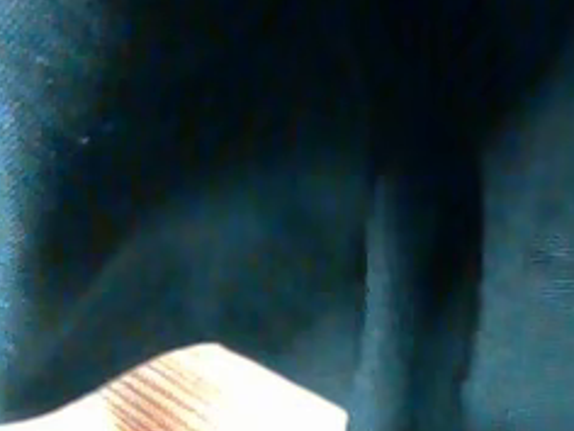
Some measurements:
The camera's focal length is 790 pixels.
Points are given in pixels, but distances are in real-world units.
For the log: distance between pixel (563, 23) and pixel (529, 154)?
0.7 inches
depth from camera for pixel (439, 115)
(a) 2.0 inches
(b) 0.9 inches
(c) 4.3 inches
c
How far is pixel (536, 283) from pixel (465, 295)?
(a) 0.5 inches
(b) 1.1 inches
a
What's the distance from my viewpoint to pixel (563, 23)?
(a) 1.7 inches
(b) 3.6 inches
b
Pixel (429, 91) — depth?
(a) 2.0 inches
(b) 4.3 inches
(c) 0.9 inches
b
I need to know: is pixel (453, 217) over 10 inches from the camera?
(a) No
(b) Yes
a
Could you estimate how far pixel (536, 283) is from the camera?
(a) 6.7 inches
(b) 4.1 inches
b
If I'm looking through this camera, how far away is pixel (529, 154)?
(a) 4.0 inches
(b) 7.3 inches
a
